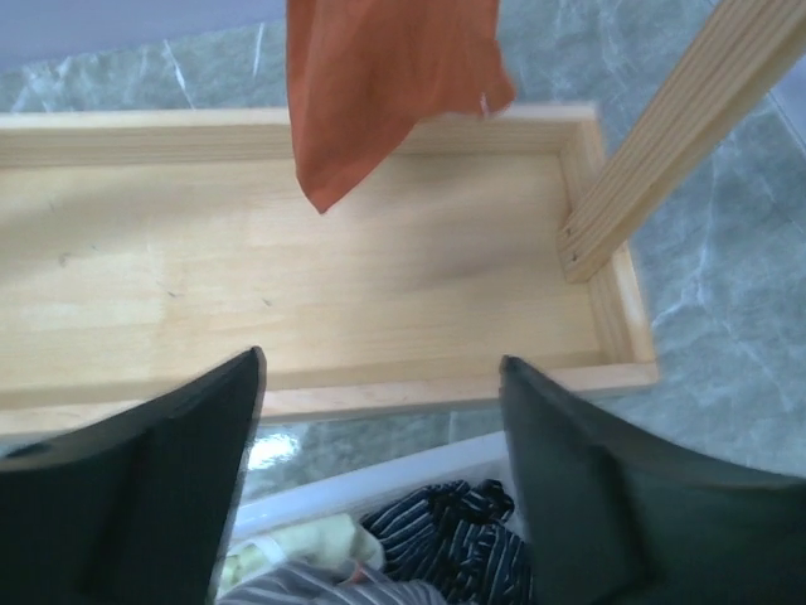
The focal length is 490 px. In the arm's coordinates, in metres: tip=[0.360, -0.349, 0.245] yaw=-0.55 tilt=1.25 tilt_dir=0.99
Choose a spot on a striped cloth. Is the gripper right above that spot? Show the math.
Striped cloth: at (443, 536)
Where the gripper would land: (360, 441)
Error right in the picture ~ 0.047 m
Error up in the picture ~ -0.058 m
Picture right, in the arm's axes = (cos(yaw), sin(yaw)) = (cos(-0.55), sin(-0.55)) = (0.853, -0.523)
Picture up, in the arm's axes = (-sin(yaw), cos(yaw)) = (0.523, 0.853)
Move = error right * picture right + error up * picture up = 0.047 * (0.853, -0.523) + (-0.058) * (0.523, 0.853) = (0.010, -0.074) m
Target = tip + move = (0.360, -0.349) + (0.010, -0.074) = (0.370, -0.423) m
Length of the move = sqrt(0.010**2 + (-0.074)**2) = 0.075 m
Lined up (within 0.02 m)? 0.075 >= 0.02, so no
